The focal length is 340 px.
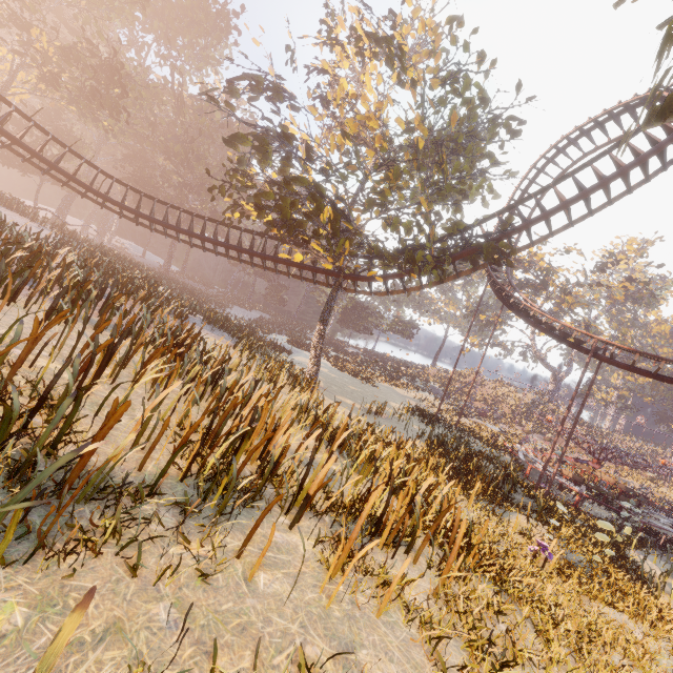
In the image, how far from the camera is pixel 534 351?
55.3 meters

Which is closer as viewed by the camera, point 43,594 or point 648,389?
point 43,594

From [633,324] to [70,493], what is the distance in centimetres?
8955

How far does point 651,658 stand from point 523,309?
18184 millimetres

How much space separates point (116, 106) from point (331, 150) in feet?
100

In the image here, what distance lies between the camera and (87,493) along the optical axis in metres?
3.44

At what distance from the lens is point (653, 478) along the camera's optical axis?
135 ft

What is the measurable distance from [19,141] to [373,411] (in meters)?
25.1

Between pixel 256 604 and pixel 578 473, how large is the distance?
3490 cm

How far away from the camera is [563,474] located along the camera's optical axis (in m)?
24.1

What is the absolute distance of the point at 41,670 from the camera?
1.31 meters

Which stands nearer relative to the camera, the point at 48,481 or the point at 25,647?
the point at 25,647

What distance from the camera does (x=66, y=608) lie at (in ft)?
7.70

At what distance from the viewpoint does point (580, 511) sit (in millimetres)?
21156

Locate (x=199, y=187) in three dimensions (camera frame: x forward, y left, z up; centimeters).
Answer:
(5056, 2062, 2236)

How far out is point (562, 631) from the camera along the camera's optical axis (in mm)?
5730

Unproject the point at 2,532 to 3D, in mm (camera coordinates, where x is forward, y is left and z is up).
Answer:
(2459, 2440, -1433)

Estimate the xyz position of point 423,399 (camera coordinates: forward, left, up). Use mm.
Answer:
(36688, -9458, -6822)

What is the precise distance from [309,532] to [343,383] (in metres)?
23.3

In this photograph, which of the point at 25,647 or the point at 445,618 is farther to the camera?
the point at 445,618

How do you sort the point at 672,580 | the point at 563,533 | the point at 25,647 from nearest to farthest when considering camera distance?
the point at 25,647
the point at 563,533
the point at 672,580

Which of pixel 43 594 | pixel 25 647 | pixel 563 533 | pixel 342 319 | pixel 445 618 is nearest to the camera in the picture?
pixel 25 647

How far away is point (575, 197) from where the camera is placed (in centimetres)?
1502
